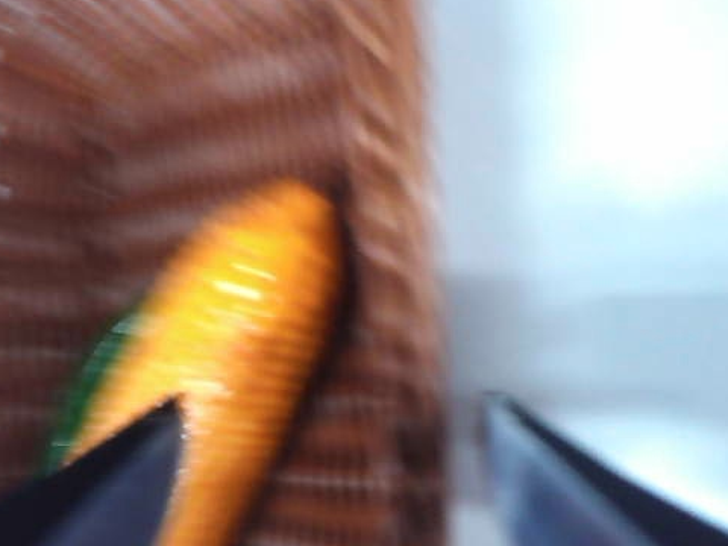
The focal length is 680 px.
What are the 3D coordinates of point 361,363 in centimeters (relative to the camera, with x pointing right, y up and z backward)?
(-0.1, -2.7, -20.3)

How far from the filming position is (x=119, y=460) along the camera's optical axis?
0.078 metres

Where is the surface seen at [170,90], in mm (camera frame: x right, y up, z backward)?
(-69, 65, -241)

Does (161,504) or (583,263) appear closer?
(161,504)

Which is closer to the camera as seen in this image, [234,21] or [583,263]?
[583,263]

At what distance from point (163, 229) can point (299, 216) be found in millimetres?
89

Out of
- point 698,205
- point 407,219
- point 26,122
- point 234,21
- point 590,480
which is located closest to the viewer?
point 590,480

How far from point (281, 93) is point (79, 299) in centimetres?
11.2

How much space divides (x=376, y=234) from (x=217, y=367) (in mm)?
61

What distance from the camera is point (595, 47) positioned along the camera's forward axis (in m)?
0.182

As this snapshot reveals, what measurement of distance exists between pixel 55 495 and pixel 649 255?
0.150 meters

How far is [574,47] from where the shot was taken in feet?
0.607

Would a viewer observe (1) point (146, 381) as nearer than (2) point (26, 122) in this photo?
Yes

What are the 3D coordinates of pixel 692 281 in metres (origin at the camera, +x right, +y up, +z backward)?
(0.079, -0.002, -0.170)

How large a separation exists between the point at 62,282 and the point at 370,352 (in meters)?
0.127

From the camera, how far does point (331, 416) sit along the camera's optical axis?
0.683ft

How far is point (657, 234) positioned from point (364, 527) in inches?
4.55

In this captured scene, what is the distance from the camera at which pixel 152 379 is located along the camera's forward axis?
0.591ft

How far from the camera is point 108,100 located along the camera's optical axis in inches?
10.10

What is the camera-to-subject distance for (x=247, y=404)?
178 millimetres

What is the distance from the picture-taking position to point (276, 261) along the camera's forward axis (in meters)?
0.171

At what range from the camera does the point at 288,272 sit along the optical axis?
0.564 ft

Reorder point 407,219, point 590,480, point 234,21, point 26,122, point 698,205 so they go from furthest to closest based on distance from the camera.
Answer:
point 26,122 → point 234,21 → point 698,205 → point 407,219 → point 590,480
